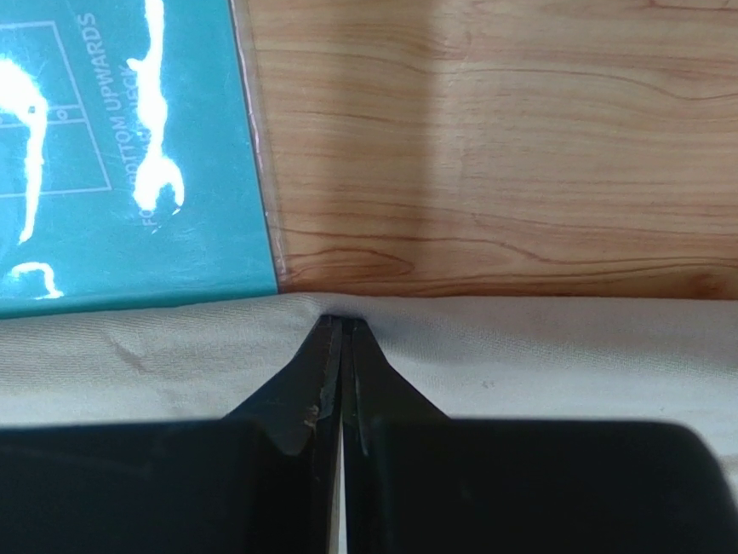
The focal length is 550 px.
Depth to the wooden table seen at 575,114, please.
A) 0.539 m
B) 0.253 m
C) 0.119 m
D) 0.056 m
C

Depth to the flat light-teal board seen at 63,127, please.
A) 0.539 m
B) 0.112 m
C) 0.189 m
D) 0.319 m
B

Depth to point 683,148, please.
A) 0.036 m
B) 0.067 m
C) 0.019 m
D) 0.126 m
D

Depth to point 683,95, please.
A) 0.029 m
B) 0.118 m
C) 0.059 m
B

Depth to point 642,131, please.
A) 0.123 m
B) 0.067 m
A

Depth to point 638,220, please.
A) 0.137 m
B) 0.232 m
A

